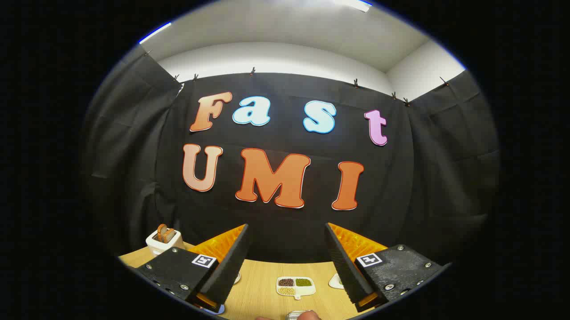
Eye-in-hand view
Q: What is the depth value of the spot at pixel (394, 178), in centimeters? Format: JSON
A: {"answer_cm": 70.3}
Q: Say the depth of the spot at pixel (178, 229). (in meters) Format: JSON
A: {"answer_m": 0.711}
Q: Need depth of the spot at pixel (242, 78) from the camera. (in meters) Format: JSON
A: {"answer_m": 0.776}
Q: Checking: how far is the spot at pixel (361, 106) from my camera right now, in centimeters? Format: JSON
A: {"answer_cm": 74.3}
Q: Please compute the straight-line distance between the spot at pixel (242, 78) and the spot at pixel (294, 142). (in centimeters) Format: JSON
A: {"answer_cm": 64.4}
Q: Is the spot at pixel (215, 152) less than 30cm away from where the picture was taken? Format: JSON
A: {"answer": false}
